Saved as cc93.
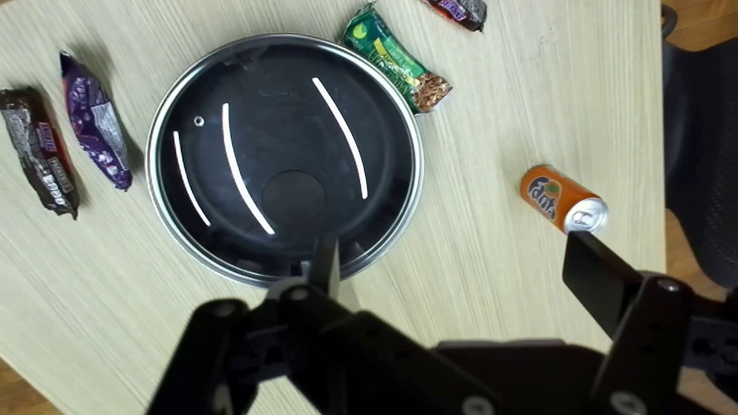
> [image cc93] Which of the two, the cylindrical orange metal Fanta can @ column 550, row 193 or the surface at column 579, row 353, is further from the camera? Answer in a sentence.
The more distant is the cylindrical orange metal Fanta can @ column 550, row 193.
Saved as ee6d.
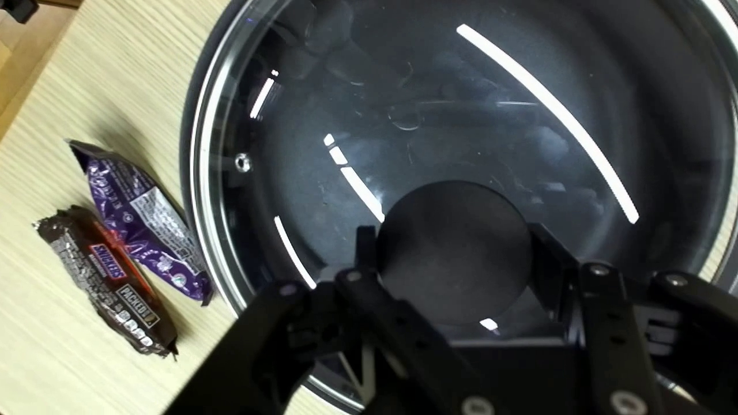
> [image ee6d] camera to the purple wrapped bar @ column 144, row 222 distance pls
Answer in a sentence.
The camera is 11.4 inches from the purple wrapped bar @ column 144, row 222.
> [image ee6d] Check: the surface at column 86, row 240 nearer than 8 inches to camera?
no
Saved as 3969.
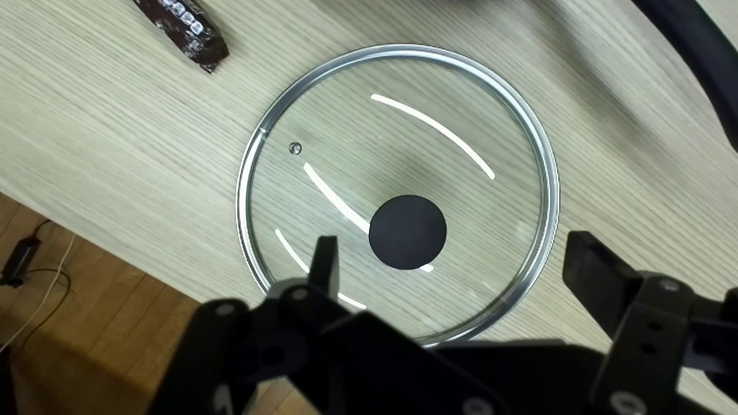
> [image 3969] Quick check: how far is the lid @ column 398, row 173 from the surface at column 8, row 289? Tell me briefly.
~52.2 inches
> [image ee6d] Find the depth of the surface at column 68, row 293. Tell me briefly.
About 13.5 inches.
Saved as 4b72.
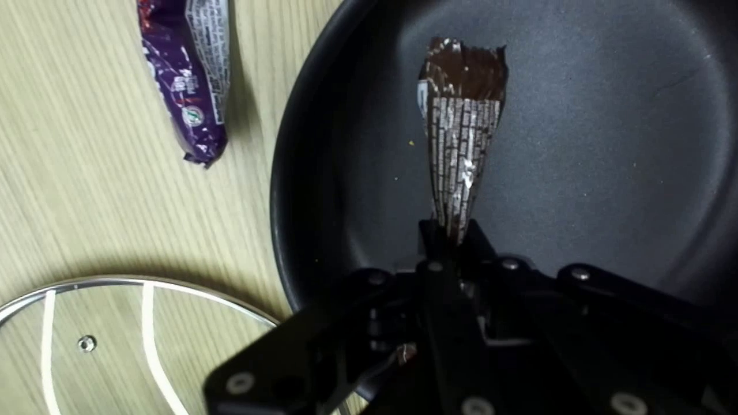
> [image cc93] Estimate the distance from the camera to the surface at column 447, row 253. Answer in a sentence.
The camera is 23.4 inches from the surface at column 447, row 253.
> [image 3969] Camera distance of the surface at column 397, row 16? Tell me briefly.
Roughly 13.3 inches.
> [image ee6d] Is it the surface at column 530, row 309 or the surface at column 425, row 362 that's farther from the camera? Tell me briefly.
Looks like the surface at column 530, row 309.
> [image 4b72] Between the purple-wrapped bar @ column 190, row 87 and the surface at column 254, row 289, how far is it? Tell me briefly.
Approximately 5.2 inches.
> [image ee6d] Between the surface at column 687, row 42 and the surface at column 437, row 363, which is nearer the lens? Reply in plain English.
The surface at column 437, row 363, by the look of it.
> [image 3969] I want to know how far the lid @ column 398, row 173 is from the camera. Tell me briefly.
About 14.7 inches.
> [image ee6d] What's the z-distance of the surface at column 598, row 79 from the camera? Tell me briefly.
9.1 inches or so.
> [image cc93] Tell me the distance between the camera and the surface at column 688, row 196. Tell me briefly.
Roughly 32.2 inches.
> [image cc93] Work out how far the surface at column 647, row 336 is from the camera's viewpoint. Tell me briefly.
I'd say 3.6 inches.
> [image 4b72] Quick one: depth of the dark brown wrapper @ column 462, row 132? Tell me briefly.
Roughly 5.7 inches from the viewpoint.
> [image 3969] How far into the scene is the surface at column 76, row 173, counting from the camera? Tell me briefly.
It's 14.1 inches away.
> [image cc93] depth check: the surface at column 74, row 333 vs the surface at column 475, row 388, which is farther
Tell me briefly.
The surface at column 74, row 333, by depth.
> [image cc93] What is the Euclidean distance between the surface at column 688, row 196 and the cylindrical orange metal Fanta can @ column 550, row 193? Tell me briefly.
Around 20.3 inches, point to point.
